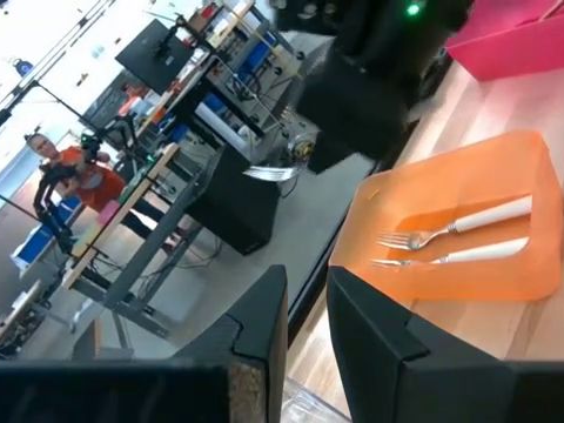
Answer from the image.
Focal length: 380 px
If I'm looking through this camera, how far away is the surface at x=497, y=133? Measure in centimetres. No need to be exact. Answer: 43 cm or so.
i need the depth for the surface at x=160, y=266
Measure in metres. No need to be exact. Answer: Roughly 3.13 m.
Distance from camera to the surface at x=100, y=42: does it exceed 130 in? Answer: yes
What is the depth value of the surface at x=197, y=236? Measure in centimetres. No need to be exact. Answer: Approximately 340 cm.
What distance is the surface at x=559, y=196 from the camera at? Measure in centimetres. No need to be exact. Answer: Around 31 cm.
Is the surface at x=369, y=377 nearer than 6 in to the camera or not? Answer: yes
